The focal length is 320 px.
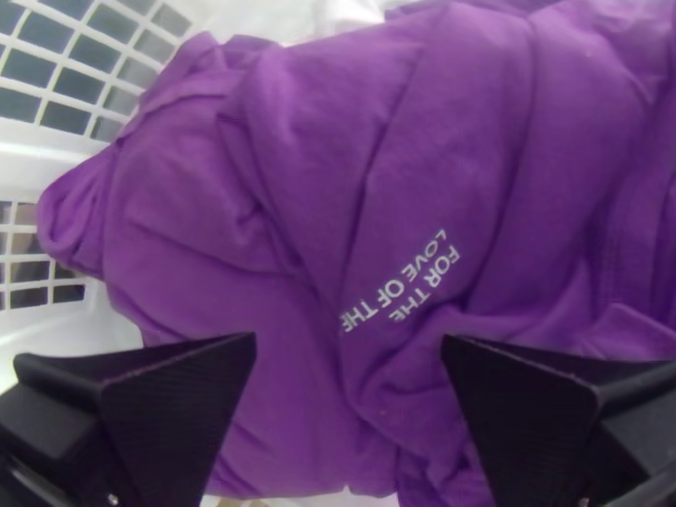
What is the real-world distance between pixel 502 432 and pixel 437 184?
72mm

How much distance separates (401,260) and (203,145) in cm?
9.0

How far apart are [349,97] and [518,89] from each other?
5.5 centimetres

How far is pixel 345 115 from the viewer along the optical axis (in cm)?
9.5

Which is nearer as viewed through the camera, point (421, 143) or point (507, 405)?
point (507, 405)

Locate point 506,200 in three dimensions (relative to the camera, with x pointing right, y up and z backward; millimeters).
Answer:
(53, 17, -91)

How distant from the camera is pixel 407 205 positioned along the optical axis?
9.2cm

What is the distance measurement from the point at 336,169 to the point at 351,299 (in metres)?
0.040

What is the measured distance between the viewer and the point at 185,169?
115mm

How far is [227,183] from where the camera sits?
11.6cm

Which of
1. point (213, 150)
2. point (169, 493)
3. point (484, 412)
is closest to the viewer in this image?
point (169, 493)

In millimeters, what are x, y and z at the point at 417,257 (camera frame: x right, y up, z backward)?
(24, -1, -96)

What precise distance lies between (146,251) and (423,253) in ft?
0.391

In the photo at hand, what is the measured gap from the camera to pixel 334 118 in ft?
0.317

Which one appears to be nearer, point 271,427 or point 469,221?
point 469,221

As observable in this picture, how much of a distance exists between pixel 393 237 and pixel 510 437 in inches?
2.57

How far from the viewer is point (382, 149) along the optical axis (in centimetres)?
9.3

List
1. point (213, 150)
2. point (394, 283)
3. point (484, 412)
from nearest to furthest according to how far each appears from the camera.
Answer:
1. point (484, 412)
2. point (394, 283)
3. point (213, 150)

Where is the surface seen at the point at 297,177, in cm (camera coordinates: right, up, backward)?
(-1.3, 2.4, -10.0)

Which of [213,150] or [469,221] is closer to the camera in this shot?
[469,221]

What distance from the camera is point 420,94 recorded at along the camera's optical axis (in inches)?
3.53

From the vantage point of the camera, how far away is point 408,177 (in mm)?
90

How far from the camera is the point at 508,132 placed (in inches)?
3.40
